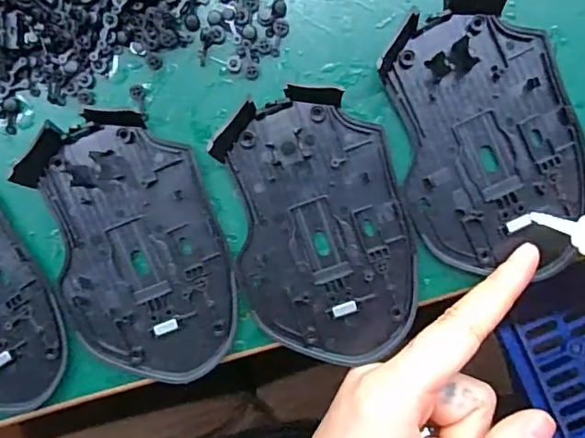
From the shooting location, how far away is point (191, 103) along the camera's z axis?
0.218m

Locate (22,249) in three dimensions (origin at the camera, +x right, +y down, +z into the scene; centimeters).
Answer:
(-11.6, 1.3, 22.4)

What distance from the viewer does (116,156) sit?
21.8cm

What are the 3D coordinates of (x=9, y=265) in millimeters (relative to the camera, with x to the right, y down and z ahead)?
(-122, 20, 224)

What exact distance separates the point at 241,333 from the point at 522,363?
18.07 inches

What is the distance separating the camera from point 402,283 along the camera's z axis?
22.2 cm

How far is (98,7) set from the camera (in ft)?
0.681

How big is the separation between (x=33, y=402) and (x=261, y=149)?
0.149 m

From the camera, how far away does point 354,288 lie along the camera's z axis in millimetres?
221

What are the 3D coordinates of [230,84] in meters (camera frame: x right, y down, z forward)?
(-0.026, -0.056, 0.216)

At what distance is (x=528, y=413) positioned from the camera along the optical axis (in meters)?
0.200

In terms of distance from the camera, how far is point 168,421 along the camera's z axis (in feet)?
1.241

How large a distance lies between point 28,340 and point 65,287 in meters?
0.030

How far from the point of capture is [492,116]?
0.214m

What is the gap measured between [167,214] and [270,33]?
0.087 metres

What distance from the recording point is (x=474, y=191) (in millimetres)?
217

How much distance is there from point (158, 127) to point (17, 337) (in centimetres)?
11.1

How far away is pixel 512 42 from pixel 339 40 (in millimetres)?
70
